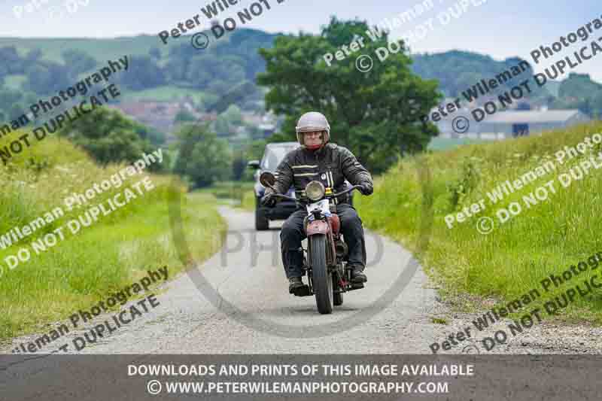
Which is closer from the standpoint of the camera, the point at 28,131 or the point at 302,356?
the point at 302,356

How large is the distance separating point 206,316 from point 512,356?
583 cm

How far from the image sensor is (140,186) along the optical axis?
58094mm

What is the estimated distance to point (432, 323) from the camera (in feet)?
57.1

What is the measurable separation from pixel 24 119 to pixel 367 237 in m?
9.35

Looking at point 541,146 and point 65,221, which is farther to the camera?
point 541,146

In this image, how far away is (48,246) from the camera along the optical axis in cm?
3011

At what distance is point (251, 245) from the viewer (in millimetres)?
38562

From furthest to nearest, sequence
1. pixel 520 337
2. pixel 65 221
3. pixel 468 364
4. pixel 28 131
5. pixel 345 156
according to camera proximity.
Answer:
pixel 28 131 > pixel 65 221 > pixel 345 156 > pixel 520 337 > pixel 468 364

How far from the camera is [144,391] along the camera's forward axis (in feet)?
39.6

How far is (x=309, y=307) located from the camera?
20.1 meters

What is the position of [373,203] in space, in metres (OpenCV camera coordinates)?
(2.16, 0.09, 54.22)

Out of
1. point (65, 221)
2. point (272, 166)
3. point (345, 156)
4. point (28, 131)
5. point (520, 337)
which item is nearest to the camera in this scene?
point (520, 337)

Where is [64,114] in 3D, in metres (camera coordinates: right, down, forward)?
(-6.23, -2.26, 48.00)

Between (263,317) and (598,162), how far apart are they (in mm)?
12798

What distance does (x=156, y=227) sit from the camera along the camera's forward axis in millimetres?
43125

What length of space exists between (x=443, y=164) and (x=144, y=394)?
152 feet

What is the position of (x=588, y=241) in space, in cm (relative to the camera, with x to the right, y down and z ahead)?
(358, 51, 2275)

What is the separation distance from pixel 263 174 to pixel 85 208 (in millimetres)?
24144

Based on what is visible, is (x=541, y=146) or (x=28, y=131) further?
(x=28, y=131)

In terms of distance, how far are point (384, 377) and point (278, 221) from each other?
42.6m

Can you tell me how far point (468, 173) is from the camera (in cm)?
4062

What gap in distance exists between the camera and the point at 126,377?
13.0 meters
